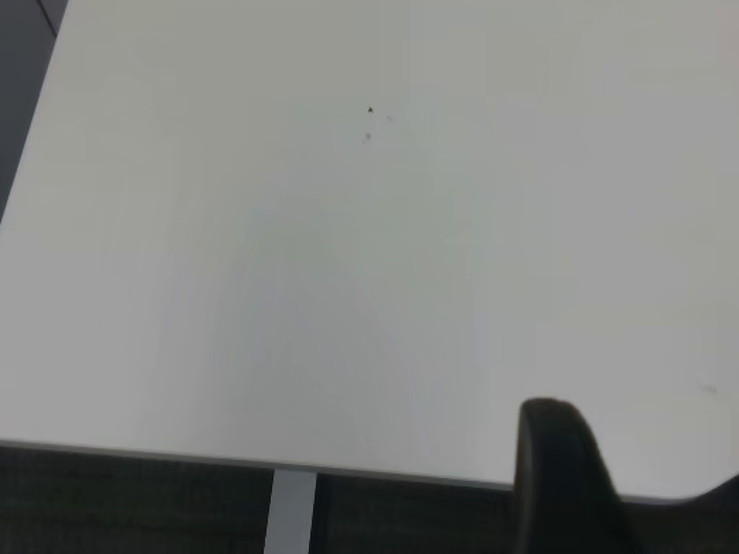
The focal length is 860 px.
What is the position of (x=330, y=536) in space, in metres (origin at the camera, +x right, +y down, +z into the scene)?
(-0.058, 0.386, 1.294)

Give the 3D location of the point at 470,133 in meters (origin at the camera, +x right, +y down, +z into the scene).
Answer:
(0.065, -0.093, 0.557)

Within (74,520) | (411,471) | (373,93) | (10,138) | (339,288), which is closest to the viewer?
(411,471)

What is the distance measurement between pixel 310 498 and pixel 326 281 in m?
0.83

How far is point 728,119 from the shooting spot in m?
0.56

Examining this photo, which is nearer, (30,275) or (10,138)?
(30,275)

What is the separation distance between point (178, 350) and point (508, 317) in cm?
19.3

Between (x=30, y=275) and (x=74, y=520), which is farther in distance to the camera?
(x=74, y=520)

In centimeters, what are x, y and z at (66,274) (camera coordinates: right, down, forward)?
(-18.2, -0.2, 52.2)

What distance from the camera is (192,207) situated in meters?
0.54

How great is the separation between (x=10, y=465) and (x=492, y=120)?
42.39 inches

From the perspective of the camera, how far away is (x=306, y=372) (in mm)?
495

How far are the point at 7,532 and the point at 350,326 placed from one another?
3.335 ft

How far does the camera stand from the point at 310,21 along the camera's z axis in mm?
595

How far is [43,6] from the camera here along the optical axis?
1099 millimetres

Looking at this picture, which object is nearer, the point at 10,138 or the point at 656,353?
the point at 656,353

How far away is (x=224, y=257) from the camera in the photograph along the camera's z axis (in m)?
0.53

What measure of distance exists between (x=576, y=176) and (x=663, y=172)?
0.177ft

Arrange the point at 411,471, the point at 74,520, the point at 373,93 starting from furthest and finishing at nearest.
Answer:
1. the point at 74,520
2. the point at 373,93
3. the point at 411,471

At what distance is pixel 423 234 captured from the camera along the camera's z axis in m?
0.53

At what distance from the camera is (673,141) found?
55.2 centimetres

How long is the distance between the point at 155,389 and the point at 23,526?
953 millimetres

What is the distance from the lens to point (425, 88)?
0.57m
